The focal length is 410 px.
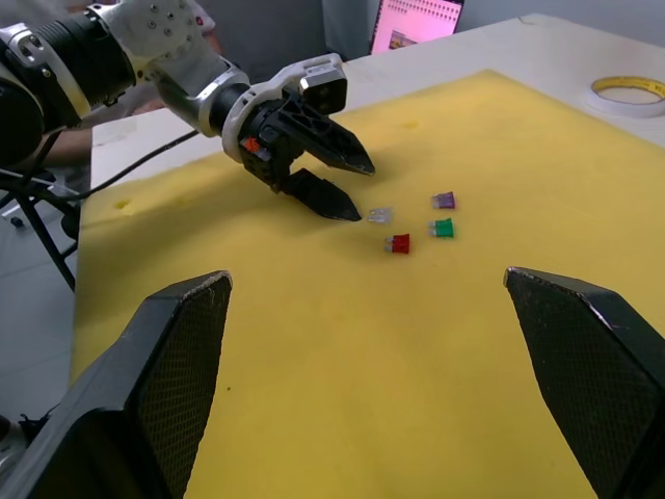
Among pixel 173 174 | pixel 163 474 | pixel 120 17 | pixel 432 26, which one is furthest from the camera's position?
pixel 432 26

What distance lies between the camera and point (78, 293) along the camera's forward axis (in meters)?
0.308

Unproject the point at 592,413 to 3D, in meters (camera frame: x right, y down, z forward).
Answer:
(0.046, 0.030, 0.070)

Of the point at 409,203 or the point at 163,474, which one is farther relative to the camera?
the point at 409,203

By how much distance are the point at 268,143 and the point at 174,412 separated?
24.7 cm

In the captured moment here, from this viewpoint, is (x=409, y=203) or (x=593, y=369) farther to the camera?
(x=409, y=203)

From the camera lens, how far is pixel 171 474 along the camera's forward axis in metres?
0.066

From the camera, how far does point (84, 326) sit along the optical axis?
0.927 feet

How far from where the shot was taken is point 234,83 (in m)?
0.323

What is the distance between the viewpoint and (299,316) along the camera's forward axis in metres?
0.260

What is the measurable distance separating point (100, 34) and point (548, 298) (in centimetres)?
31.9

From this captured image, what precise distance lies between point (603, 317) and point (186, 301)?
0.074 meters

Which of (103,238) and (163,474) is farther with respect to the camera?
(103,238)

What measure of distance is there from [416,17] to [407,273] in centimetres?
101.8

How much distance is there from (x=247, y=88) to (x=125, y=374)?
301 mm

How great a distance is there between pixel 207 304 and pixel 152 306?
0.046 ft

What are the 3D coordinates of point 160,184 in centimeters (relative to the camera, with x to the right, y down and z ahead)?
(-17.2, -6.0, 40.2)

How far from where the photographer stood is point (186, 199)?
1.230ft

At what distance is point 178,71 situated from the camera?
315 mm

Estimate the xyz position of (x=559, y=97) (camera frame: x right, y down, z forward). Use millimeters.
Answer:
(279, -182, 497)

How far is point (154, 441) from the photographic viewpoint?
0.060 meters

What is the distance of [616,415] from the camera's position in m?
0.065

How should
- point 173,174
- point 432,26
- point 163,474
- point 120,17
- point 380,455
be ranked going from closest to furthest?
point 163,474
point 380,455
point 120,17
point 173,174
point 432,26
